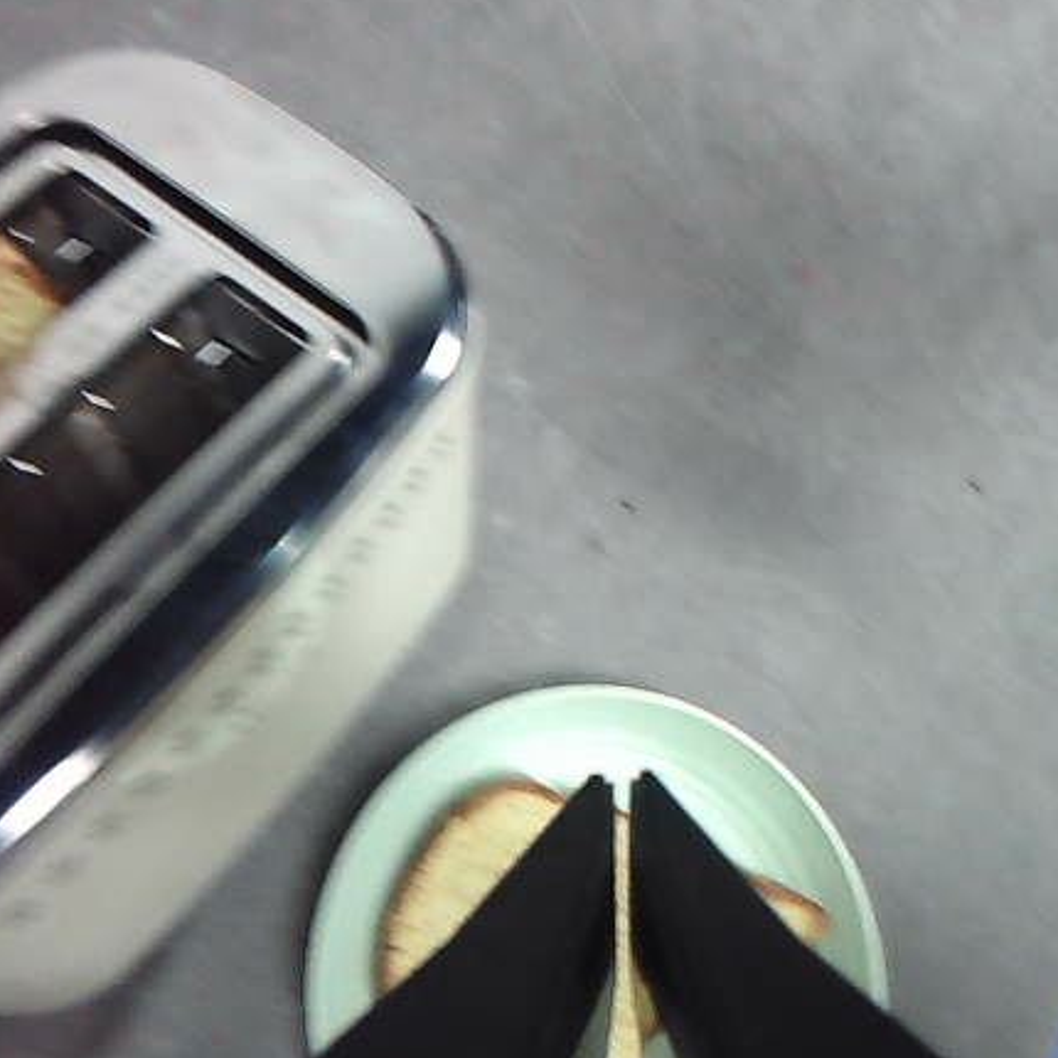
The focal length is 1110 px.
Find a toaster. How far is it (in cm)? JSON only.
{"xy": [188, 682], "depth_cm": 26.6}
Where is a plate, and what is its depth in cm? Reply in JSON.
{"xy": [766, 791], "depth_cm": 44.2}
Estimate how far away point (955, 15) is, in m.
0.66
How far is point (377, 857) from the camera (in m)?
0.41
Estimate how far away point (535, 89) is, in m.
0.59
